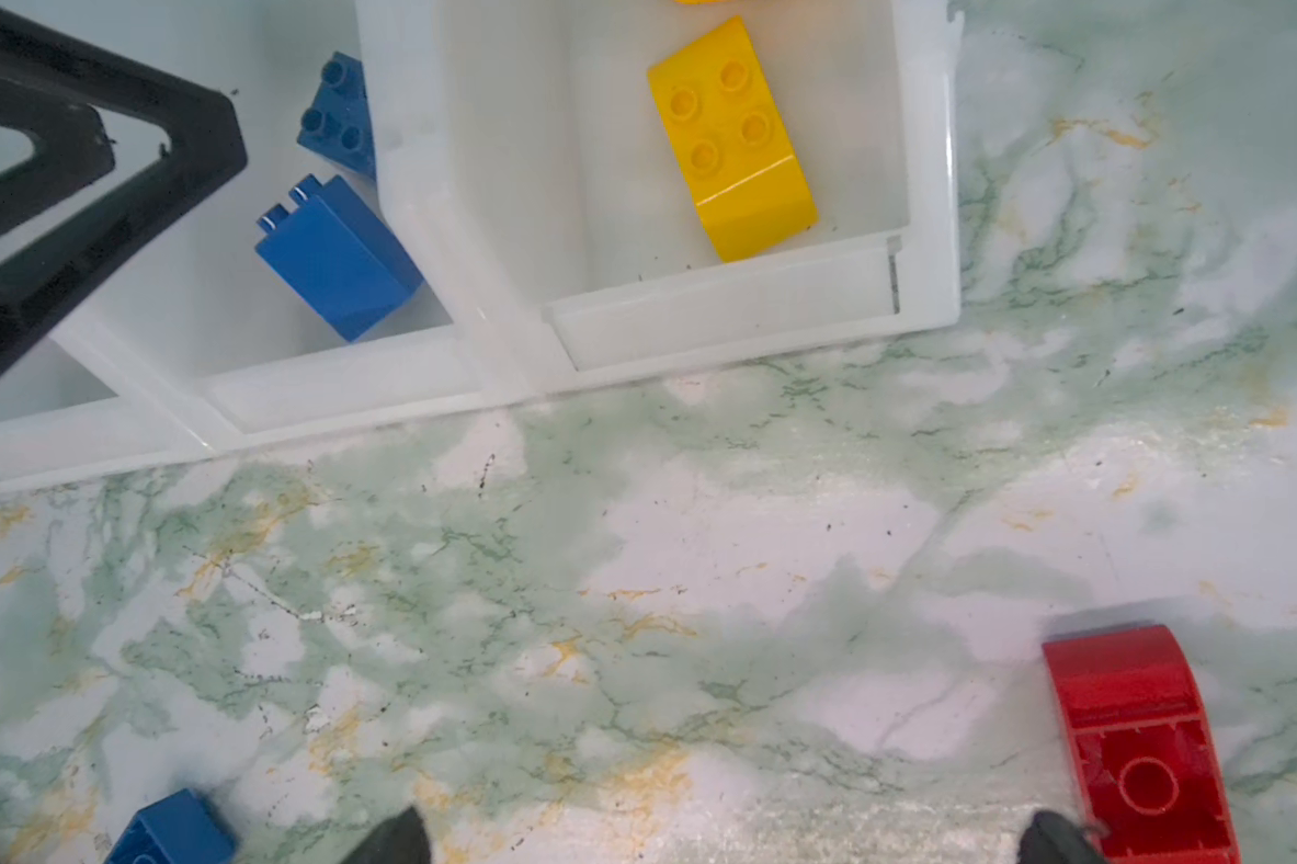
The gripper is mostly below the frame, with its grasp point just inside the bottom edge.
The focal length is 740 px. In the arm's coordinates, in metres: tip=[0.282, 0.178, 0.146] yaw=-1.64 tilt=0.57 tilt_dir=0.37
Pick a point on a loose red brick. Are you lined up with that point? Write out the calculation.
Loose red brick: at (1141, 763)
Going straight down, the gripper lands at: (825, 632)
Gap right in the picture: about 0.080 m
Gap up in the picture: about -0.023 m
Picture right, in the arm's axes = (cos(yaw), sin(yaw)) = (cos(-1.64), sin(-1.64)) = (-0.069, -0.998)
Picture up, in the arm's axes = (-sin(yaw), cos(yaw)) = (0.998, -0.069)
Move = gap right * picture right + gap up * picture up = 0.080 * (-0.069, -0.998) + (-0.023) * (0.998, -0.069) = (-0.028, -0.078) m
New position = tip + move = (0.282, 0.178) + (-0.028, -0.078) = (0.254, 0.100) m
Length of the move = sqrt((-0.028)^2 + (-0.078)^2) = 0.083 m
Lined up (within 0.02 m)? 0.083 >= 0.02, so no
